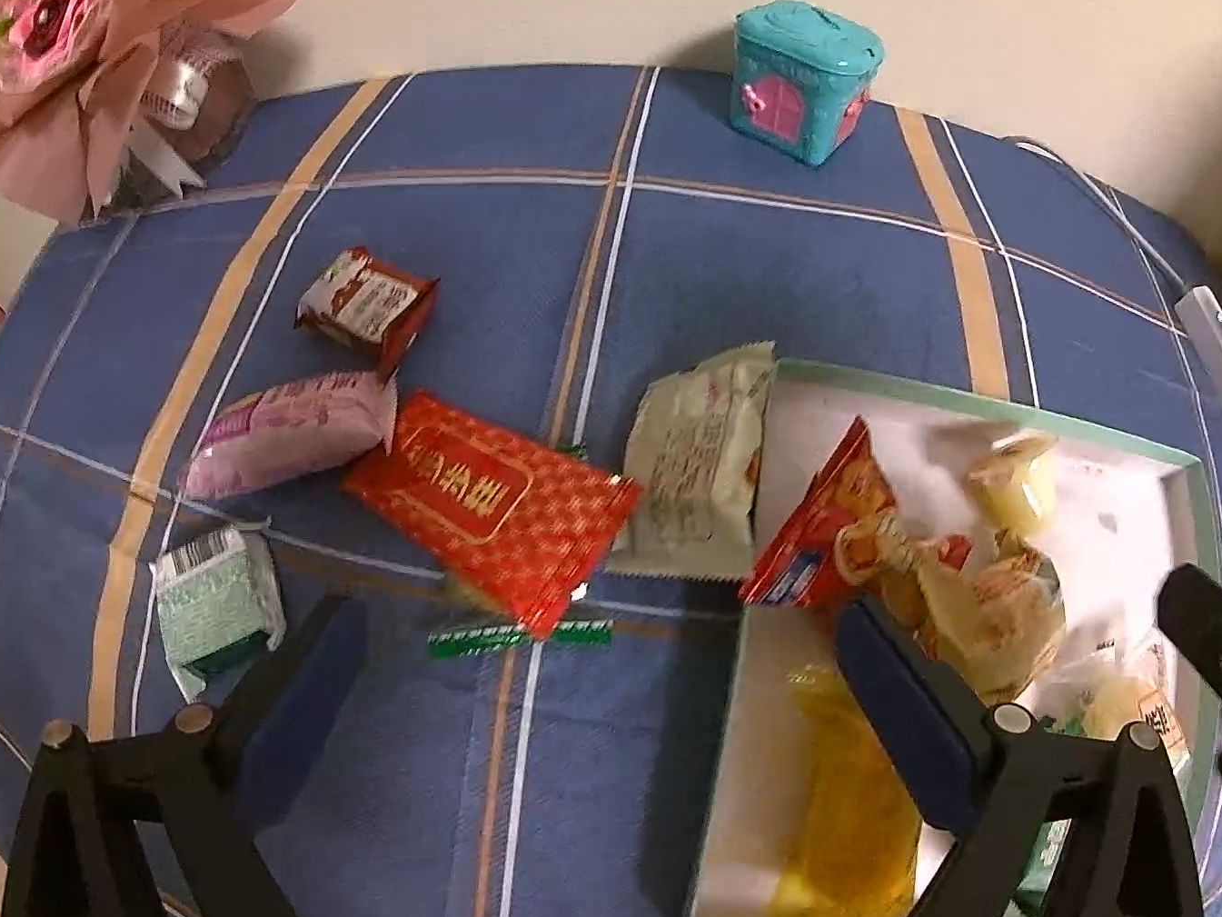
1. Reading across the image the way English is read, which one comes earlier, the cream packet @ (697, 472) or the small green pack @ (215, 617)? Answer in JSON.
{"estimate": "the small green pack"}
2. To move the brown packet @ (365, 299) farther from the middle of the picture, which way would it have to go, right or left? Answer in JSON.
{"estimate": "left"}
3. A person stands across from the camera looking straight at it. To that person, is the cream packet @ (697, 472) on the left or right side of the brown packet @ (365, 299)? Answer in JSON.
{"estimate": "left"}
